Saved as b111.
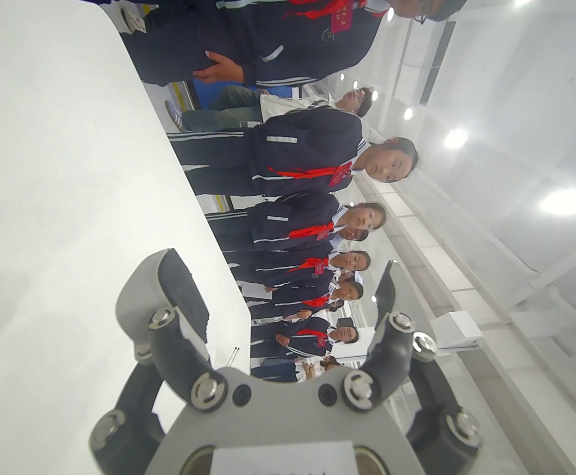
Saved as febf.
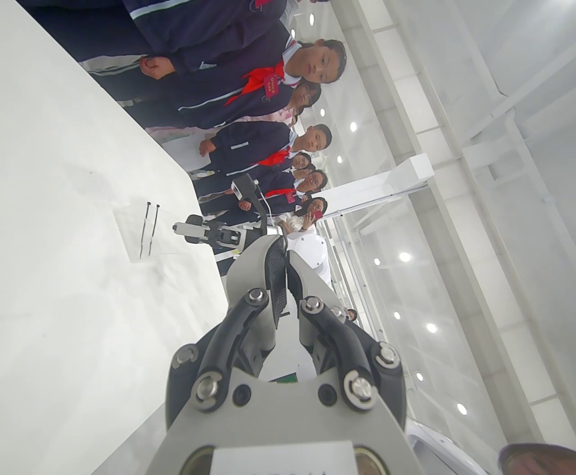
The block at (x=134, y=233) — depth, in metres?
about 0.36 meters
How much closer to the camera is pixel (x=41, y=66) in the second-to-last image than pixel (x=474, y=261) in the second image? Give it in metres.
2.03 meters
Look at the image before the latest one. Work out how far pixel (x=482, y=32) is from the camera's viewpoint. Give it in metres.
about 2.09 meters
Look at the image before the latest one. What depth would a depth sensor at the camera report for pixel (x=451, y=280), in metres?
about 2.68 meters
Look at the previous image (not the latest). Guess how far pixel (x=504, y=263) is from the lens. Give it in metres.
about 2.29 meters
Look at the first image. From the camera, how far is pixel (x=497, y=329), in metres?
about 2.30 meters
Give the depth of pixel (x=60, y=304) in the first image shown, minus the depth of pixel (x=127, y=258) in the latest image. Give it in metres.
-0.15 meters
